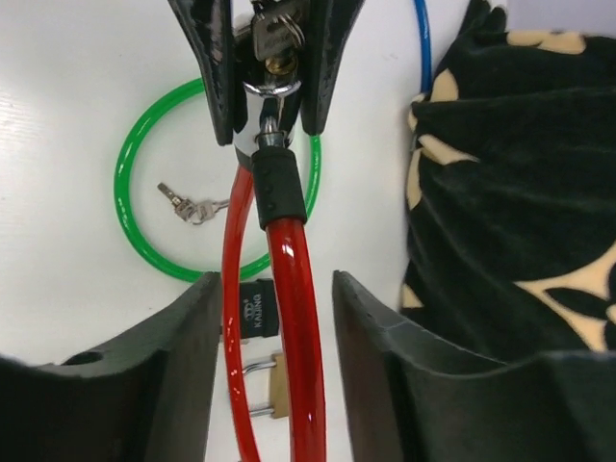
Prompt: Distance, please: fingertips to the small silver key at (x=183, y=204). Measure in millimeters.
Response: 251

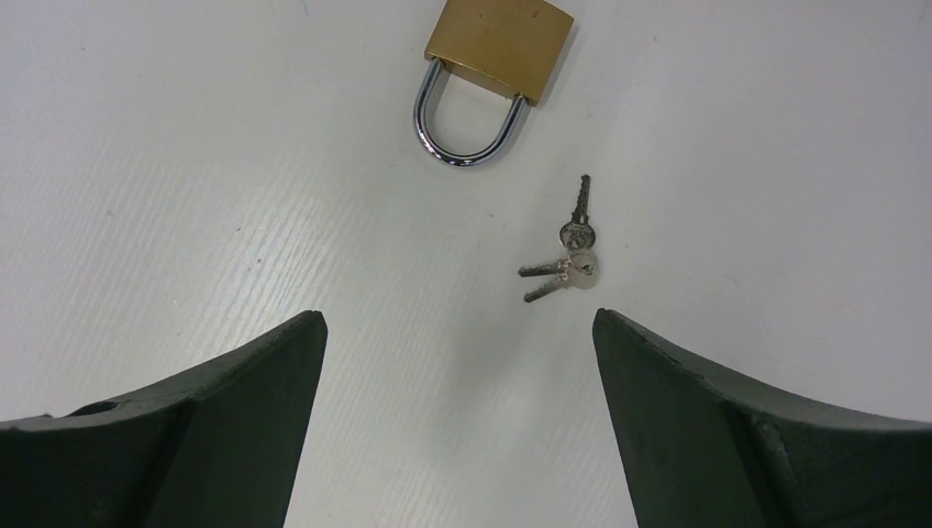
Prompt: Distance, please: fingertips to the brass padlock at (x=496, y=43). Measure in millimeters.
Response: 168

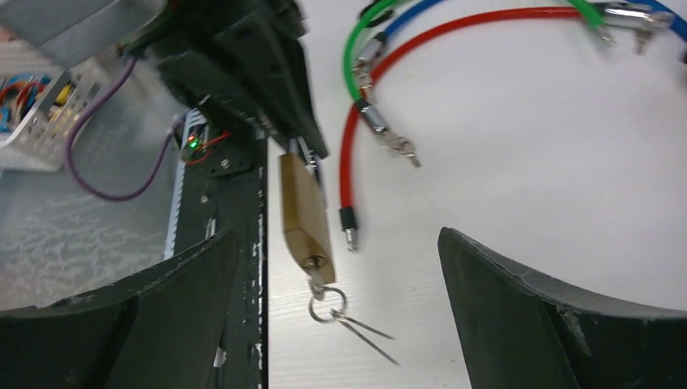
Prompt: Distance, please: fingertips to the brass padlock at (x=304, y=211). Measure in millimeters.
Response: 33

